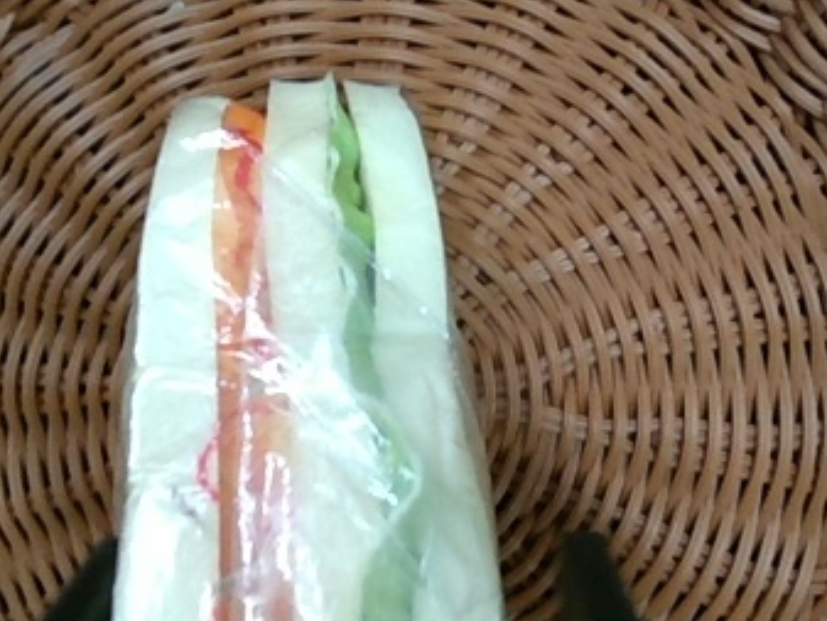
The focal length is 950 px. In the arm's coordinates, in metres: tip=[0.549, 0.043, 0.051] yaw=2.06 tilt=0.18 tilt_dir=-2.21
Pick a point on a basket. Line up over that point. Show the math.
Basket: pixel (813, 175)
Spot straight below the gripper: (344, 525)
Error right in the image ≈ 0.092 m
Error up in the image ≈ 0.061 m
Image right, in the arm's axes = (cos(yaw), sin(yaw)) = (cos(2.06), sin(2.06)) = (-0.470, 0.883)
Image up, in the arm's axes = (-sin(yaw), cos(yaw)) = (-0.883, -0.470)
Move = error right * image right + error up * image up = 0.092 * (-0.470, 0.883) + 0.061 * (-0.883, -0.470) = (-0.097, 0.053) m
Target = tip + move = (0.549, 0.043) + (-0.097, 0.053) = (0.452, 0.096) m
Distance to move = sqrt((-0.097)^2 + 0.053^2) = 0.111 m
Lined up to begin with (within 0.02 m)? 0.111 >= 0.02, so no
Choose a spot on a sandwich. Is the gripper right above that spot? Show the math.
Sandwich: pixel (312, 617)
Spot straight below the gripper: (344, 525)
Error right in the image ≈ 0.003 m
Error up in the image ≈ 0.004 m
Image right, in the arm's axes = (cos(yaw), sin(yaw)) = (cos(2.06), sin(2.06)) = (-0.470, 0.883)
Image up, in the arm's axes = (-sin(yaw), cos(yaw)) = (-0.883, -0.470)
Move = error right * image right + error up * image up = 0.003 * (-0.470, 0.883) + 0.004 * (-0.883, -0.470) = (-0.005, 0.001) m
Target = tip + move = (0.549, 0.043) + (-0.005, 0.001) = (0.544, 0.044) m
Distance to move = sqrt((-0.005)^2 + 0.001^2) = 0.005 m
Lined up (within 0.02 m)? 0.005 < 0.02, so yes
